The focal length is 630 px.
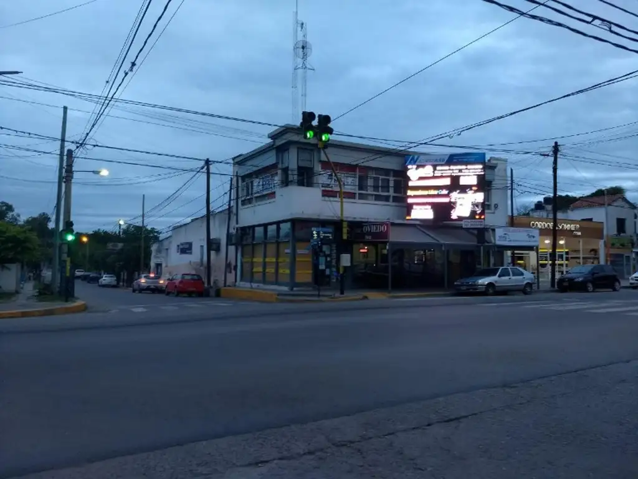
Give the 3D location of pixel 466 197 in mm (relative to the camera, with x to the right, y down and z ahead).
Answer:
(8259, -2357, 35531)

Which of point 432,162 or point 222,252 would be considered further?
point 222,252

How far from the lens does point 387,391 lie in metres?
8.70

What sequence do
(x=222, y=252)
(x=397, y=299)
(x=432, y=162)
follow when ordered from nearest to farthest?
(x=397, y=299) → (x=432, y=162) → (x=222, y=252)

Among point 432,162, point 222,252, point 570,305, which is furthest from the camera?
point 222,252

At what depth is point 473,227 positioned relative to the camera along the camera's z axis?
3634 cm

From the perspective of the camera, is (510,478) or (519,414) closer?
(510,478)

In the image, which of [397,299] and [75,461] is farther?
[397,299]

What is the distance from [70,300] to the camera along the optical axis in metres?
27.2

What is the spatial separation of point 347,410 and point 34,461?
11.5ft

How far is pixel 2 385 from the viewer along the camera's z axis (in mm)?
8547

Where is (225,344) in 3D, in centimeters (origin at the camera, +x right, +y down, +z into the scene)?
(-188, 211, 1277)

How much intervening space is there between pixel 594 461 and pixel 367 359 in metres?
5.49

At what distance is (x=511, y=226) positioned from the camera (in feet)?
143

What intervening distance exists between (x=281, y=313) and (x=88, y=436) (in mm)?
14367

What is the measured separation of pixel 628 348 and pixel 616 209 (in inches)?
1888

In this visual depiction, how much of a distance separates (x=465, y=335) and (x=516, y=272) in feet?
67.7

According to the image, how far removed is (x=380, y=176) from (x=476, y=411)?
29.5m

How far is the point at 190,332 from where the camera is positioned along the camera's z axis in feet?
49.3

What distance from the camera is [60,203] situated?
30.7 meters

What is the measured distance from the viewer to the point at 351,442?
636 centimetres

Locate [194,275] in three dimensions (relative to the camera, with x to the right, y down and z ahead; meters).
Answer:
(-7.59, 2.18, 38.50)

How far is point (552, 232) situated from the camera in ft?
144
